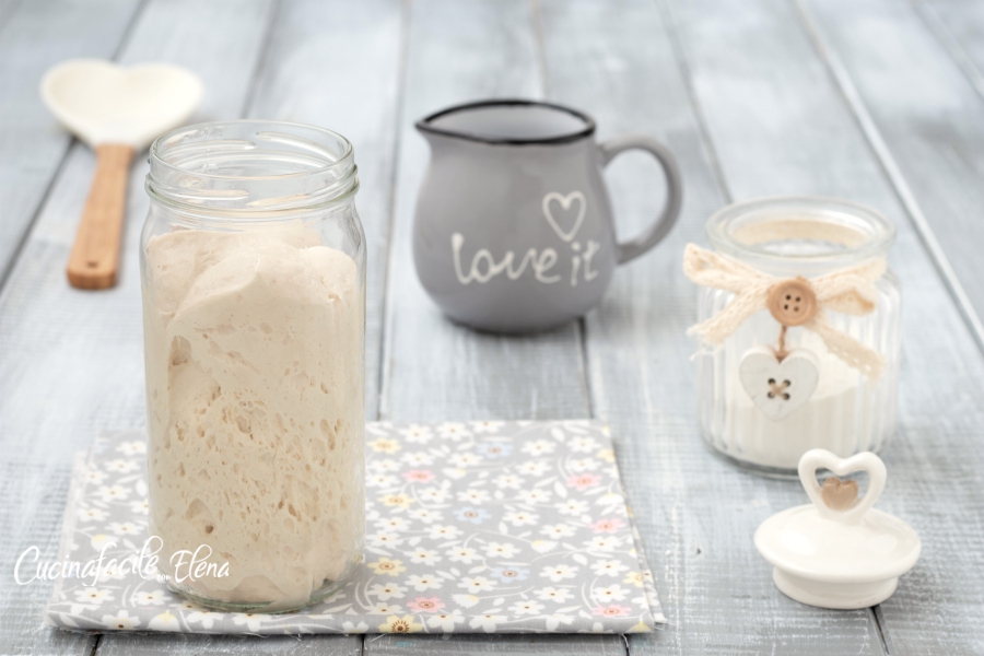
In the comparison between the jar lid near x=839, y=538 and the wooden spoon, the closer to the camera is the jar lid.
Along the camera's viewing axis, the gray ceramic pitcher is 79.5 cm out.
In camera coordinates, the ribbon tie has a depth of 68.5 cm.
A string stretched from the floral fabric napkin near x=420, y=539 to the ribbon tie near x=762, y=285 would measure 16.7 cm.
